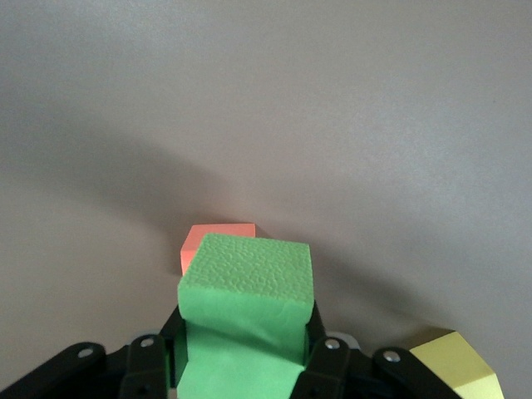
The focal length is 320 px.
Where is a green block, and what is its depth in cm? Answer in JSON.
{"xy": [246, 293], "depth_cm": 13.6}
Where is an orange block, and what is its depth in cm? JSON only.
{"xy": [193, 237], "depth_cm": 28.8}
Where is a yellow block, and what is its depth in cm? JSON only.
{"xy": [447, 355], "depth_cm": 34.1}
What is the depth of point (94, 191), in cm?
30.5
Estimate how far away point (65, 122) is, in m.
0.285
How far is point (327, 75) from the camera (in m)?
0.280
